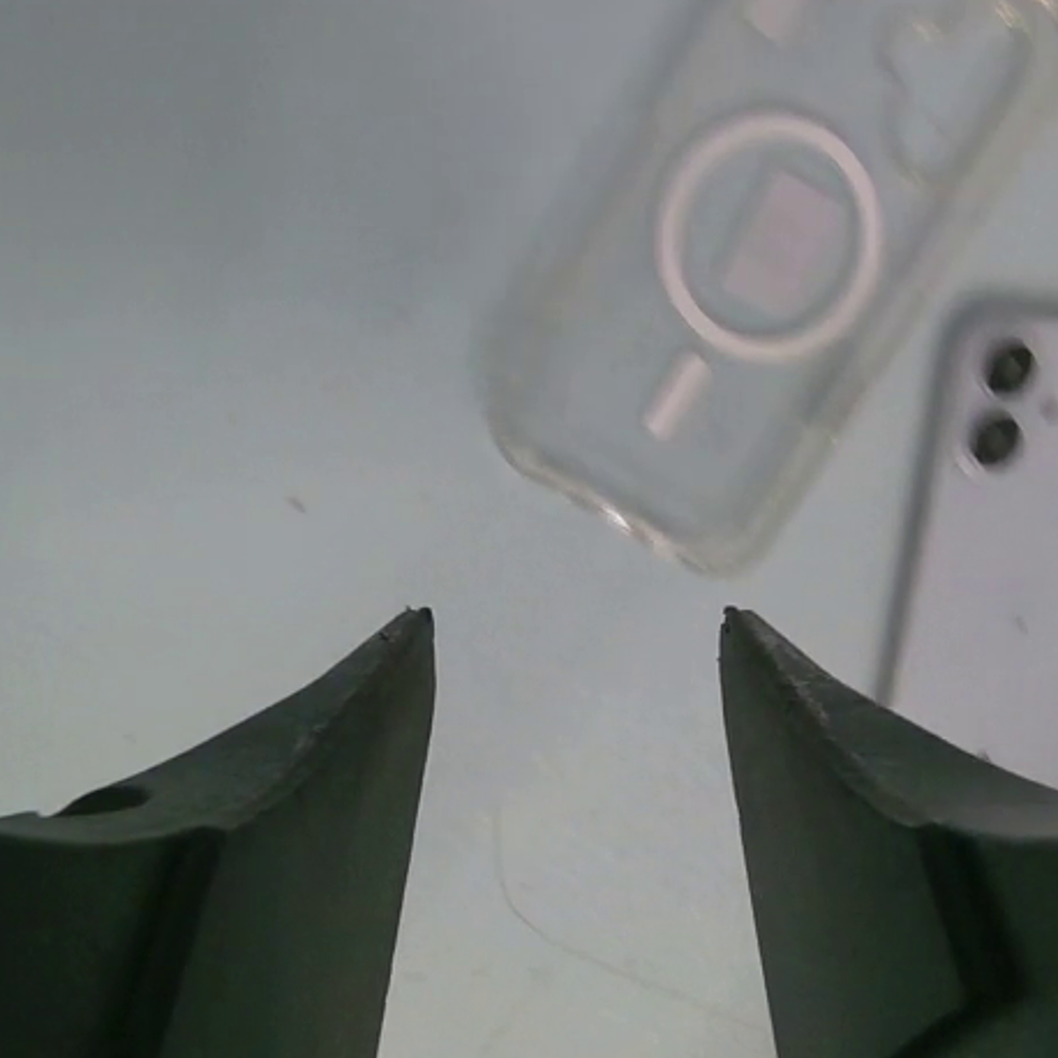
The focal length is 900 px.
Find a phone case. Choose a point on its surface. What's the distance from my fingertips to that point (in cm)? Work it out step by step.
Where the fingertips would meet: pixel (572, 631), depth ≈ 14.9 cm
Phone case: pixel (731, 266), depth ≈ 20.9 cm
Forward = object depth - fingertip depth = 20.9 - 14.9 = 6.0 cm
Right of the fingertips ≈ 3.6 cm
Down from the fingertips ≈ -7.7 cm
Distance = √(forward² + right² + down²) = √(6.0² + 3.6² + (-7.7)²) = 10.4 cm
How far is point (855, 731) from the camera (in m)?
0.094
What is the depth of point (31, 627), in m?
0.198
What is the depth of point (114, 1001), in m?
0.055
